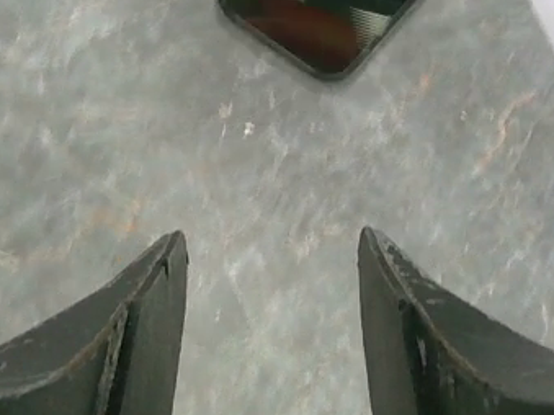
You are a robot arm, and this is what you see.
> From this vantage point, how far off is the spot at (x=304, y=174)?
538mm
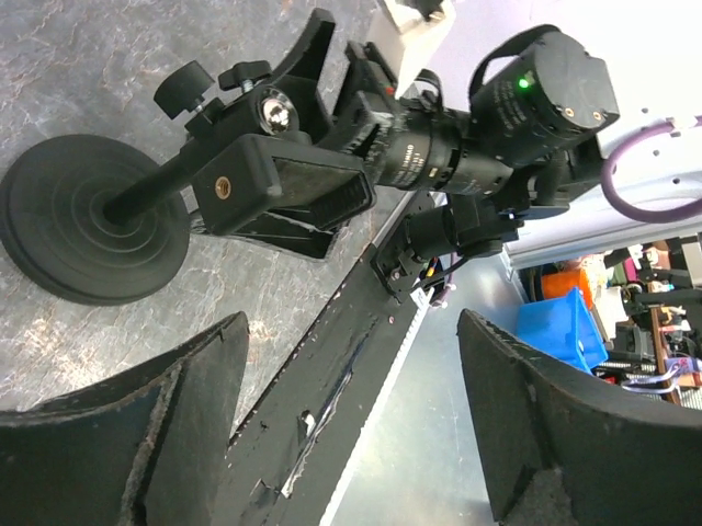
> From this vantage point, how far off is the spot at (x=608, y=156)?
303mm
